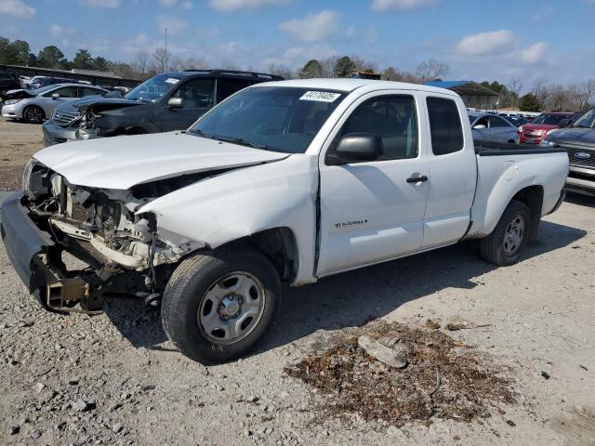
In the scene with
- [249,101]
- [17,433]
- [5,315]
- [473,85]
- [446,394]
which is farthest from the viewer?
[473,85]

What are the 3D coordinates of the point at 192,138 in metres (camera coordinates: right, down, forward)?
(-0.87, -0.70, 4.52)

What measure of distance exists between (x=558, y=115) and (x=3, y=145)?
18.4m

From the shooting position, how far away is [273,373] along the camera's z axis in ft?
11.9

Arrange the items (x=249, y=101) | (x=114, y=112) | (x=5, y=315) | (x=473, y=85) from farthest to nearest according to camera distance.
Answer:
(x=473, y=85), (x=114, y=112), (x=249, y=101), (x=5, y=315)

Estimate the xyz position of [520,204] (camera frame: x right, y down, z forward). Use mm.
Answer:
(2494, -203, 6074)

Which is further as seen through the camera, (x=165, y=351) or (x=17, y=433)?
(x=165, y=351)

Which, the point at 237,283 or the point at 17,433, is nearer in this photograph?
the point at 17,433

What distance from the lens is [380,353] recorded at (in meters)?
3.87

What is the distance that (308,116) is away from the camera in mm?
4277

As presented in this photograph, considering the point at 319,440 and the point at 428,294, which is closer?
the point at 319,440

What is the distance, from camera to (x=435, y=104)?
16.3 feet

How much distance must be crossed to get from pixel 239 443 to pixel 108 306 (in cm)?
196

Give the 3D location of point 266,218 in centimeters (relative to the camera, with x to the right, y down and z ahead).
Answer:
(-20, -3, 355)

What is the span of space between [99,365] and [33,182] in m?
1.71

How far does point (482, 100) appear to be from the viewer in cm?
5456

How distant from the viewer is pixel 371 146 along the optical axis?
12.6 ft

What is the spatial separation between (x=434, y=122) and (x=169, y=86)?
241 inches

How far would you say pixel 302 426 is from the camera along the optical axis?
3.10m

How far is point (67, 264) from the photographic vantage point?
5148 mm

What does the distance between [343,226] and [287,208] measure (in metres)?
0.61

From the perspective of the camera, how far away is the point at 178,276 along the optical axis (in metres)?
3.39

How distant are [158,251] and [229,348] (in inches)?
33.0
